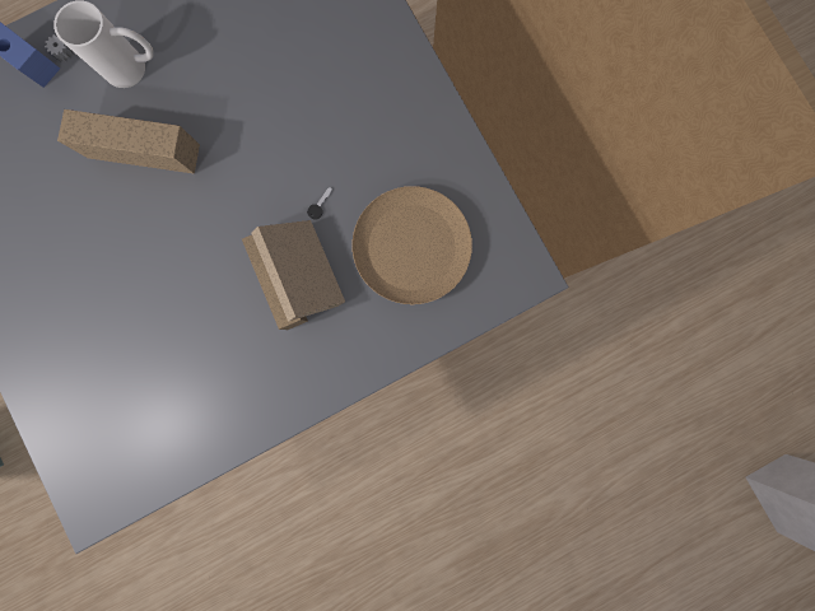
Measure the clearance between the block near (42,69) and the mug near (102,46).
6.7 cm

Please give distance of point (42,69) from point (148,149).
24.3 cm

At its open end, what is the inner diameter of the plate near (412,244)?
17.4 cm

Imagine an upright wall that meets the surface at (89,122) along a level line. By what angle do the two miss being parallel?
90°

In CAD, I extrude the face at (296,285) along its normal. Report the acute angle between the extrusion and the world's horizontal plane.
45°

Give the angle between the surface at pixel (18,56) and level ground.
1°

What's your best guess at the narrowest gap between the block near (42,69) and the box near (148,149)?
10.6 cm

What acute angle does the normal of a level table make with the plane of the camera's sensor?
86°

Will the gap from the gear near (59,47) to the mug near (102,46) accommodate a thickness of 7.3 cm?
no

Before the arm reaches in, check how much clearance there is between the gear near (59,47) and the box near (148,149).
12.0 cm

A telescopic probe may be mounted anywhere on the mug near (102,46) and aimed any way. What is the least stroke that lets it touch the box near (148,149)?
7.2 cm

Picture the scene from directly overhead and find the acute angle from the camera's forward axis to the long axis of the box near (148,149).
82°

